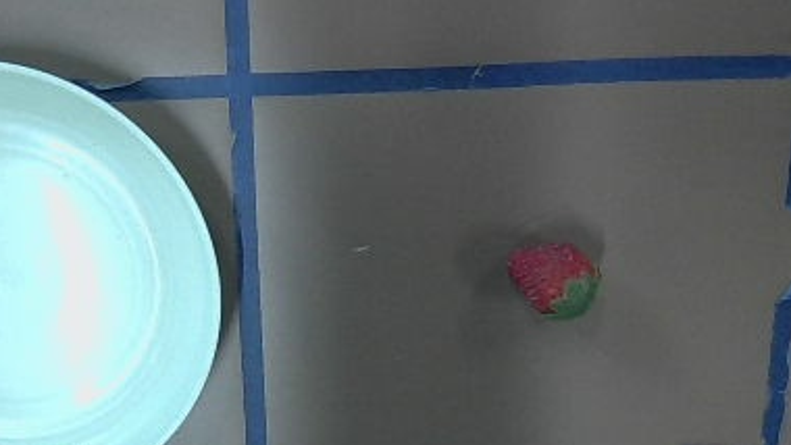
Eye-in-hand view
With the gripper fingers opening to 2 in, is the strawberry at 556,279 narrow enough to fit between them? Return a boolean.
True
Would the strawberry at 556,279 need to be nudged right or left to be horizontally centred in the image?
left
